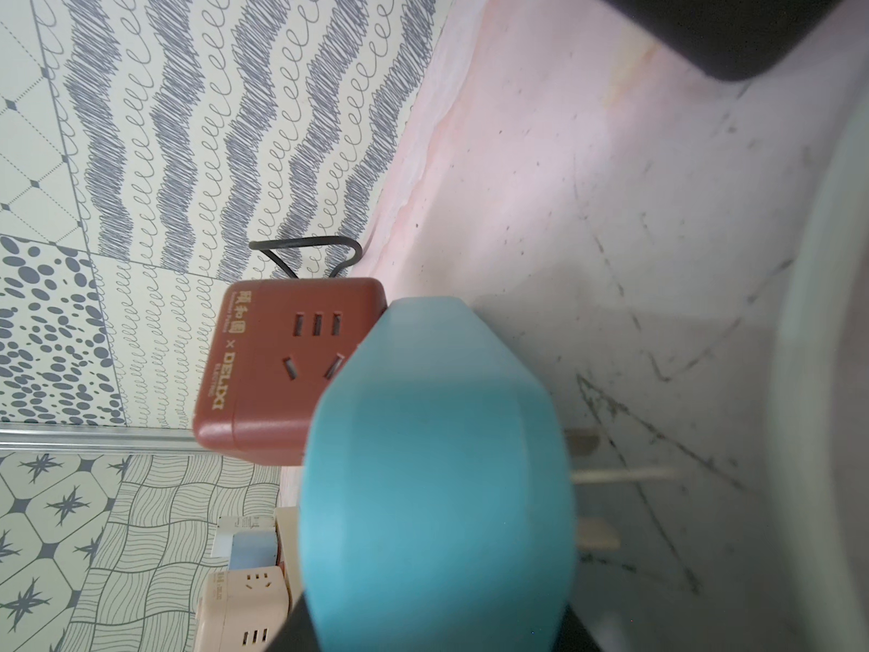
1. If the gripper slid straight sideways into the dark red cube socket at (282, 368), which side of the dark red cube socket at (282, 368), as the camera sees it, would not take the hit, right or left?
left
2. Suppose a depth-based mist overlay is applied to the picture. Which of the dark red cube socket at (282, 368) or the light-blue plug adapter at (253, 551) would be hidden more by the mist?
the light-blue plug adapter
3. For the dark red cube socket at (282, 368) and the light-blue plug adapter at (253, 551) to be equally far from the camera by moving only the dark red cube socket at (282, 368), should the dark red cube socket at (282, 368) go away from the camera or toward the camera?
away from the camera
